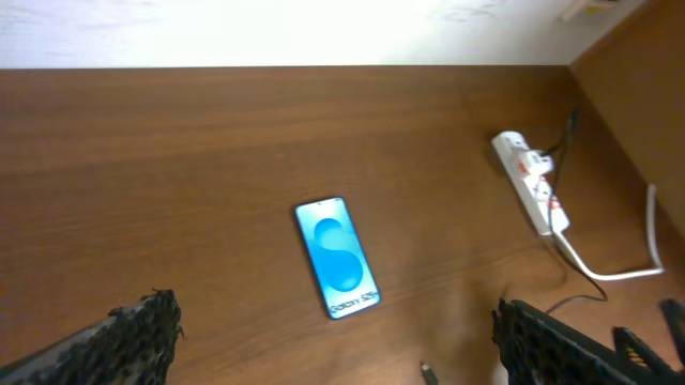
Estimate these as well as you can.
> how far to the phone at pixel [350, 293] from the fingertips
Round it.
0.37 metres
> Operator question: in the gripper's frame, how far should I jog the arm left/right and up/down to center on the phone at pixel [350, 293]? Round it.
right: 0.01 metres, then down: 0.24 metres
